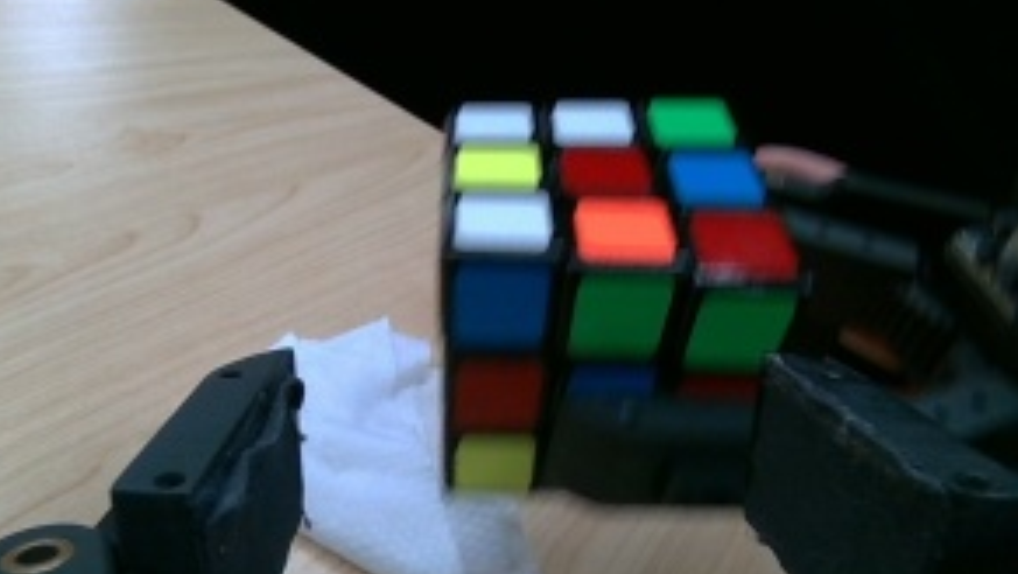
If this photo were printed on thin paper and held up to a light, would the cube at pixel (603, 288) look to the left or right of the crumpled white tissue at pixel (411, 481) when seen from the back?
Left.
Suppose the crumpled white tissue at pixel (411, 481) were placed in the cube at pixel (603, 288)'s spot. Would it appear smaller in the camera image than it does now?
No.
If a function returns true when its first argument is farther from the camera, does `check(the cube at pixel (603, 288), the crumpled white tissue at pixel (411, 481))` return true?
No.
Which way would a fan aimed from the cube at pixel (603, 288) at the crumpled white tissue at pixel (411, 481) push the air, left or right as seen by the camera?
Left.
